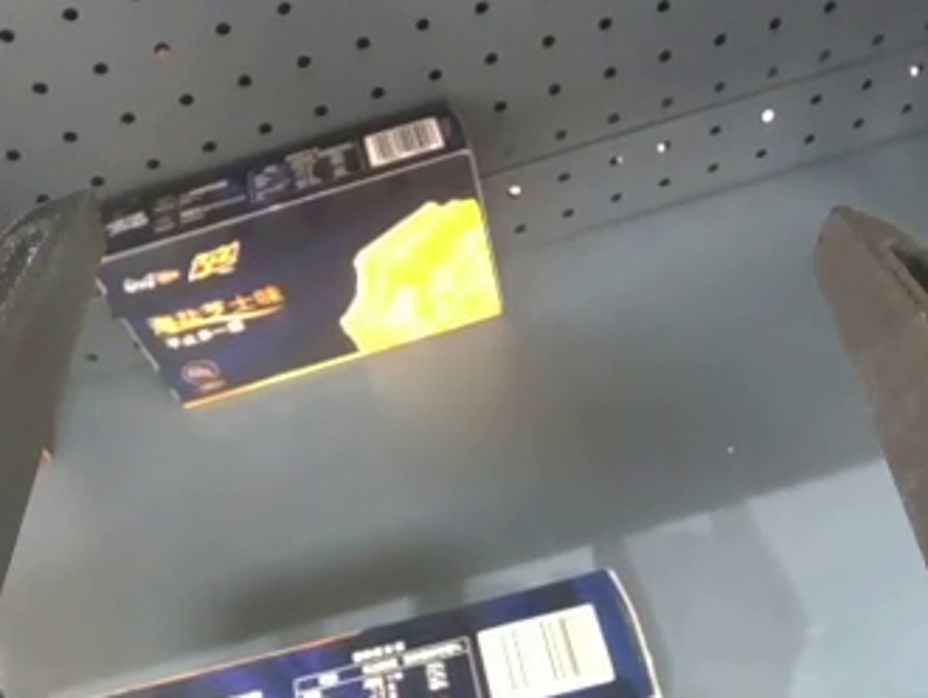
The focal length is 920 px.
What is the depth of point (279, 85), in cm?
37.9
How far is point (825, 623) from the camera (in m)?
0.327
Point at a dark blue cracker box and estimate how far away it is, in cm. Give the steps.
Pixel: (293, 260)
Opposite edges: (113, 315), (482, 204)
Size in pixels = sqrt((482 - 113)**2 + (315 - 204)**2) = 385 px
Real size ~ 16.5 cm
Distance from the camera = focal length * real size / size in pixels = 920 * 16.5 / 385 = 39.4 cm
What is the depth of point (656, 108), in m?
0.424
